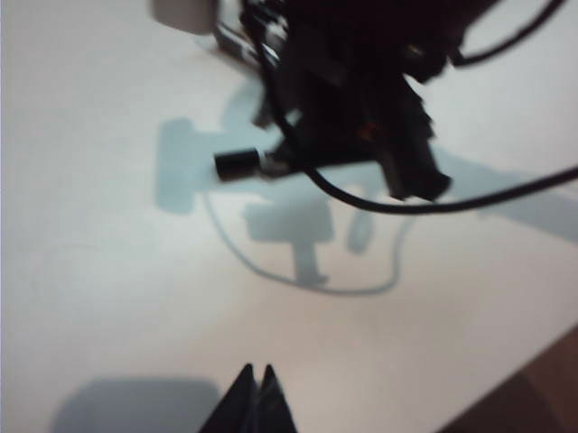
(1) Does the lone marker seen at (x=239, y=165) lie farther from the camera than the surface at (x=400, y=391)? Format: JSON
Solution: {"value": true}
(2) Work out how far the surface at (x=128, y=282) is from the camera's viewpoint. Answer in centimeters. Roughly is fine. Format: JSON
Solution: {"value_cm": 26}
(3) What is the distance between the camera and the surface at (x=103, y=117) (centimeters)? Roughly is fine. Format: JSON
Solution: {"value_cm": 32}
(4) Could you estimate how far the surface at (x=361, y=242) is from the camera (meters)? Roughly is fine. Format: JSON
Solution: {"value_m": 0.29}
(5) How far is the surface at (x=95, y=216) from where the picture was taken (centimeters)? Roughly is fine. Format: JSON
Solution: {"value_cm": 28}
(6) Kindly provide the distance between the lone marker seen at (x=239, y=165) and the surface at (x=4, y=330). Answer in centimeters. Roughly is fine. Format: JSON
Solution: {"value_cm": 17}
